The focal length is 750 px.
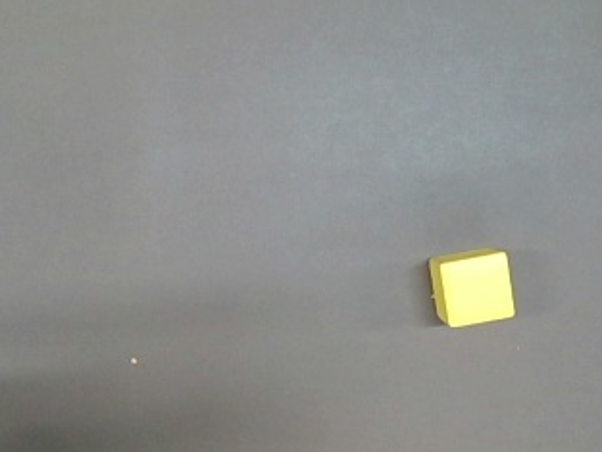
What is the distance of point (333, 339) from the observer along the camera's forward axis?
23.55 inches

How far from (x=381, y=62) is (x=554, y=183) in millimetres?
165

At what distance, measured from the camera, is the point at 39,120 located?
1.937 ft

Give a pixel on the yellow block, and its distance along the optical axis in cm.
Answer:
(476,287), 54.9 cm

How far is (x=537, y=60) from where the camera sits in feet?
1.943

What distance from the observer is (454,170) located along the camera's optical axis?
0.595 metres

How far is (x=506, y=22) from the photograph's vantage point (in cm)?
59.1

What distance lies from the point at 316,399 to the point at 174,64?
0.941 feet

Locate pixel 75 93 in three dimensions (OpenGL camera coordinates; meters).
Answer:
(-0.174, 0.101, -0.590)

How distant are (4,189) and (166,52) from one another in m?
0.166

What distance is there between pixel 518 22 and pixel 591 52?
0.201 ft

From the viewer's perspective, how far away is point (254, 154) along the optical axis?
0.593m

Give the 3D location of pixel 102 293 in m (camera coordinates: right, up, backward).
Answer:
(-0.159, -0.055, -0.595)

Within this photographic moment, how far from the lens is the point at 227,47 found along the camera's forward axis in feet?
1.936

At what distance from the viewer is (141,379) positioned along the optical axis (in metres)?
0.598
